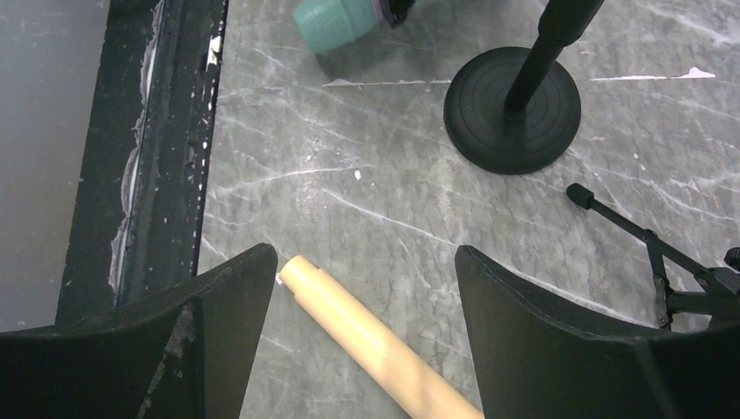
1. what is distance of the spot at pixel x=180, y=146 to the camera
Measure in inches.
13.4 inches.
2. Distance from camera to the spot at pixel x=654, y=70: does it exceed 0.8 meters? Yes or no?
No.
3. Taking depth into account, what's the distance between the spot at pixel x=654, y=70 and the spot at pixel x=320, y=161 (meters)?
0.294 meters.
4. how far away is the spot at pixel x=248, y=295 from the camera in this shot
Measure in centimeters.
12.2 centimeters.
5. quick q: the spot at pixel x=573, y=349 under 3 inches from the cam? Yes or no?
Yes.
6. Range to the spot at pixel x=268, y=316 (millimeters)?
305 millimeters.
